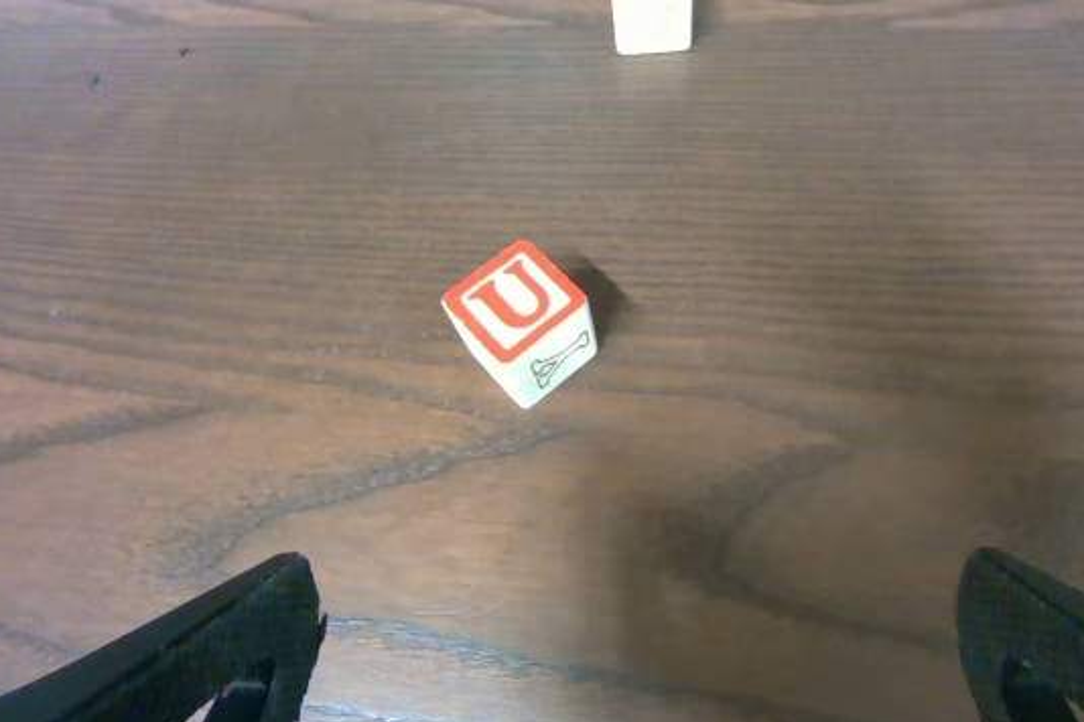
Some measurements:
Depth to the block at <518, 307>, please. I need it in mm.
approx. 178 mm
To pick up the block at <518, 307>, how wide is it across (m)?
approx. 0.033 m
